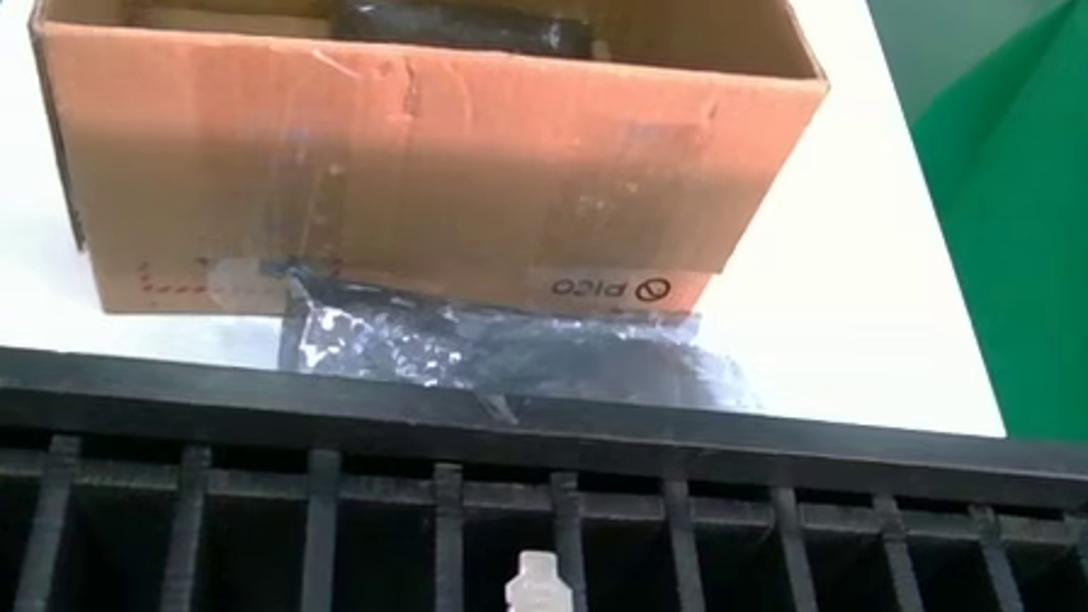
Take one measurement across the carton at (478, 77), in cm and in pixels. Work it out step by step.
Actual span: about 30.8 cm
Opposite edges: (42, 77), (819, 77)
Span in the image = 819 - 42 = 777 px
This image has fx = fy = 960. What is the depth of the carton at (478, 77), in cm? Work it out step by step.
Distance from the camera = focal length * actual span / span in the image = 960 * 30.8 / 777 = 38.1 cm
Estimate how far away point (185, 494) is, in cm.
27.3
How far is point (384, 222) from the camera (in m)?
0.435
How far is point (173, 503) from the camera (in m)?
0.278
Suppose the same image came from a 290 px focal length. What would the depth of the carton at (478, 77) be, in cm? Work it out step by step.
Distance from the camera = focal length * actual span / span in the image = 290 * 30.8 / 777 = 11.5 cm
